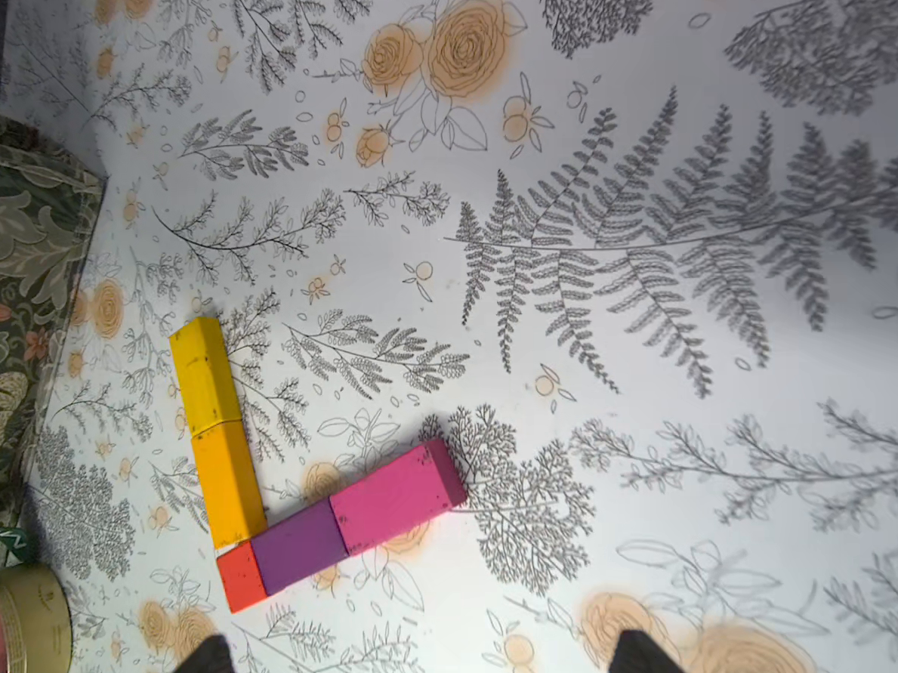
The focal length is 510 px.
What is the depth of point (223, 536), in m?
0.277
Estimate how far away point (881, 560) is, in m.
0.152
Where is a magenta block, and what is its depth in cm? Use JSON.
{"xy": [415, 489], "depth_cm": 21.6}
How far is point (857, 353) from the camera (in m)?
0.155
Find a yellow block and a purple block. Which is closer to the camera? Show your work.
Yellow block: at (223, 455), depth: about 27.6 cm
Purple block: at (299, 546), depth: about 24.9 cm
Compare the depths: 24.9 < 27.6
Answer: purple block
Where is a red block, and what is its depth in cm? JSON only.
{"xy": [239, 568], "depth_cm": 27.0}
